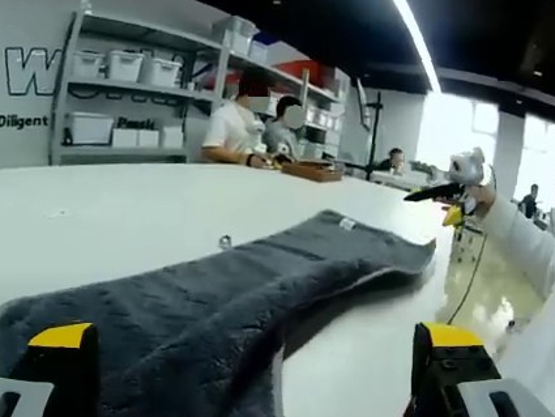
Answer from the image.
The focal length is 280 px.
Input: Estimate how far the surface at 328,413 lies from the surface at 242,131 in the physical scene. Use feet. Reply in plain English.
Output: Just about 5.4 feet.
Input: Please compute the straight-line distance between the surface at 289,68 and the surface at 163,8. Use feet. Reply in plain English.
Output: Just about 8.5 feet.
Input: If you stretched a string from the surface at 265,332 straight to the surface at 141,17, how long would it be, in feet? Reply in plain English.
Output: I get 10.7 feet.
